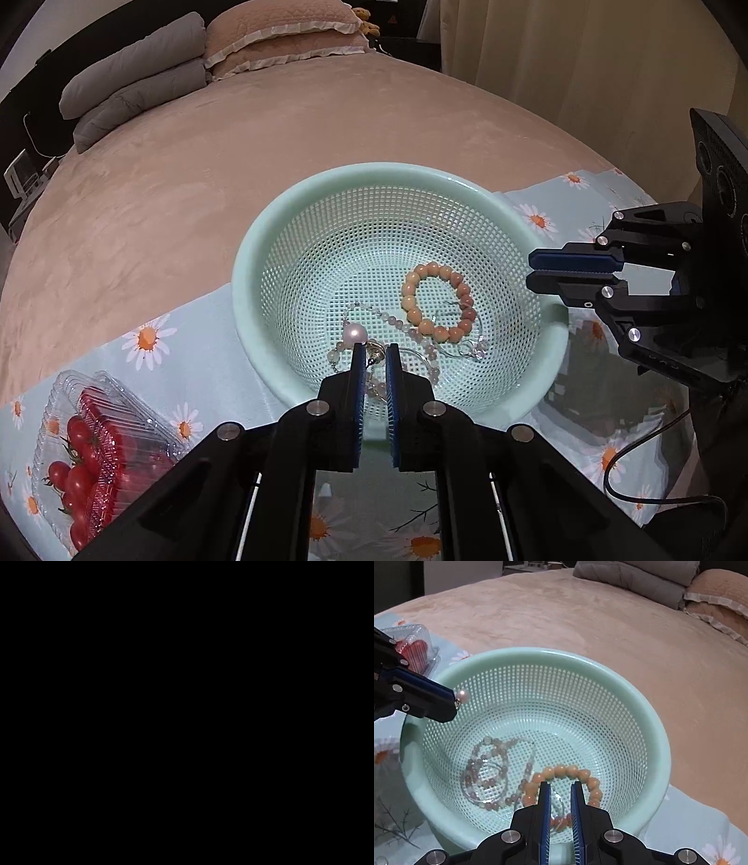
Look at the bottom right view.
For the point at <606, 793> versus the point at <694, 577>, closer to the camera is the point at <606, 793>.
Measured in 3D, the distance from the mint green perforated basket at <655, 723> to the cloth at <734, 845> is 17 cm.
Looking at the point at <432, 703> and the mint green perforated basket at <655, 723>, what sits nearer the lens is the point at <432, 703>.
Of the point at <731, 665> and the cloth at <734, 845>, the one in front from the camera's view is the cloth at <734, 845>.
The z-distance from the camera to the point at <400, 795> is 18 cm.
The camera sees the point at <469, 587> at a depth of 77 cm.
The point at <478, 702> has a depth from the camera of 25 cm.
